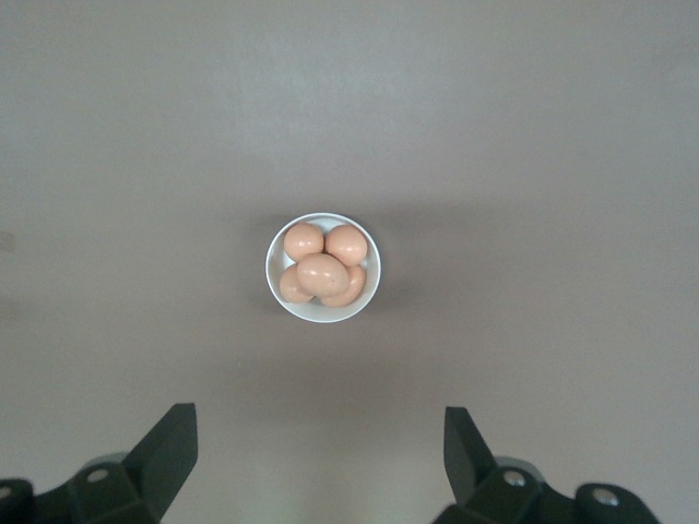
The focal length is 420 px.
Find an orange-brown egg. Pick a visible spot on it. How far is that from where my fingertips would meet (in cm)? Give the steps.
Where the fingertips would meet: at (324, 417), depth: about 16.4 cm
Orange-brown egg: at (357, 275), depth: about 44.4 cm
Ahead = object depth - fingertip depth = 44.4 - 16.4 = 28.0 cm
Right of the fingertips: about 1.7 cm
Down from the fingertips: about -4.7 cm
Distance = sqrt(ahead^2 + right^2 + down^2) = sqrt(28.0^2 + 1.7^2 + (-4.7)^2) = 28.4 cm
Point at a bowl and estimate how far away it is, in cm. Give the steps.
Position in the image: (311, 311)
Opposite edges: (265, 268), (380, 268)
Apparent span = 380 - 265 = 115 px
Real span: about 12.0 cm
Distance from the camera = focal length * real span / apparent span = 420 * 12.0 / 115 = 43.8 cm
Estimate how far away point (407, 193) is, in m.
0.463
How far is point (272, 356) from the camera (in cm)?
51.4
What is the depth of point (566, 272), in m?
0.491
